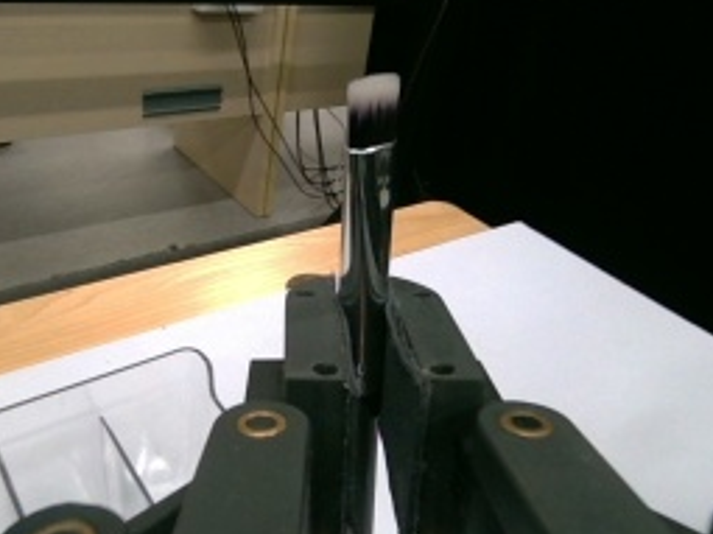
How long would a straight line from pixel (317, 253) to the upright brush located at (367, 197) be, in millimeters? That's roughly 478 mm.
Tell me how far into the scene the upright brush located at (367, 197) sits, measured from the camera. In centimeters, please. The depth is 9.0 cm.
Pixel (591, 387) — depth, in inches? Close to 17.5 in.
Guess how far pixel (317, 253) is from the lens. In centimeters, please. Estimated at 56.6 cm.
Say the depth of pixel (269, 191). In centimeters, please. Looks like 181.5 cm.
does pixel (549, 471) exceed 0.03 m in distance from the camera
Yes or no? yes
